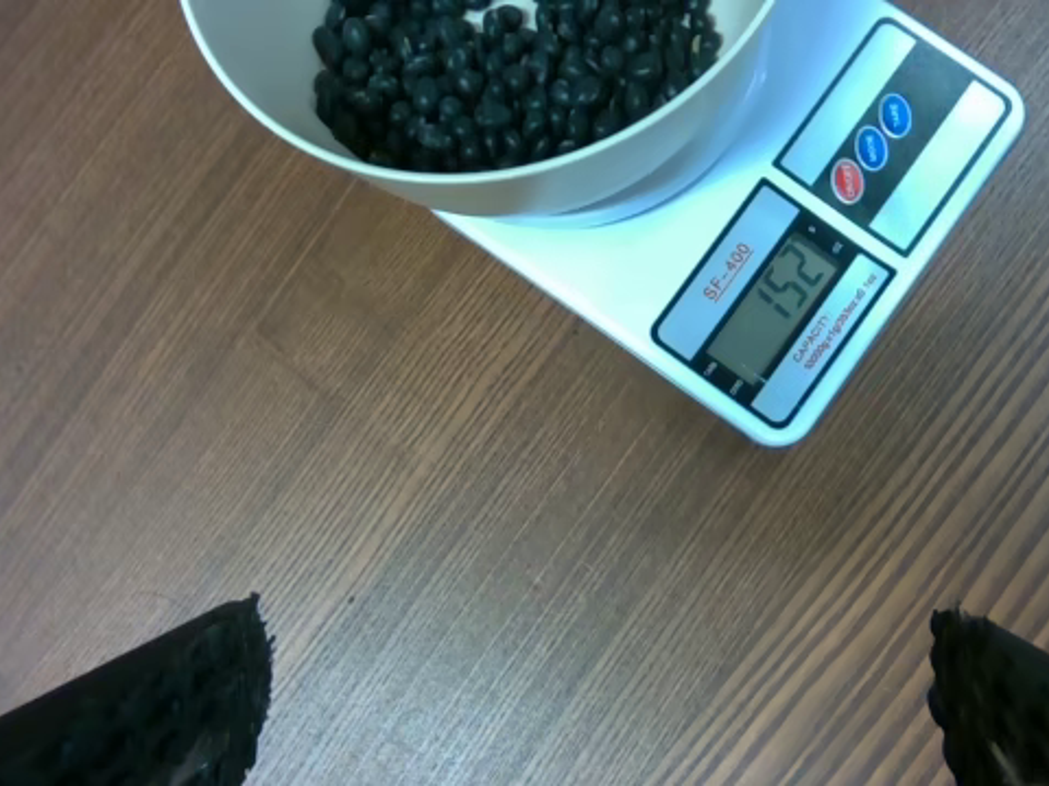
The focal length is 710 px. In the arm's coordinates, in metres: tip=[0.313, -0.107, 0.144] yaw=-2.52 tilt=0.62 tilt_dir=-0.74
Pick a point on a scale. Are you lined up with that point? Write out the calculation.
Scale: pixel (741, 265)
Spot straight below the gripper: (678, 558)
Offset right in the picture ≈ 0.023 m
Offset up in the picture ≈ 0.099 m
Picture right, in the arm's axes = (cos(yaw), sin(yaw)) = (cos(-2.52), sin(-2.52)) = (-0.813, -0.582)
Picture up, in the arm's axes = (-sin(yaw), cos(yaw)) = (0.582, -0.813)
Move = offset right × picture right + offset up × picture up = 0.023 × (-0.813, -0.582) + 0.099 × (0.582, -0.813) = (0.039, -0.094) m
Goal = tip + move = (0.313, -0.107) + (0.039, -0.094) = (0.352, -0.201) m
Distance to move = √(0.039² + (-0.094)²) = 0.102 m
Lined up (within 0.02 m)? 0.102 ≥ 0.02, so no
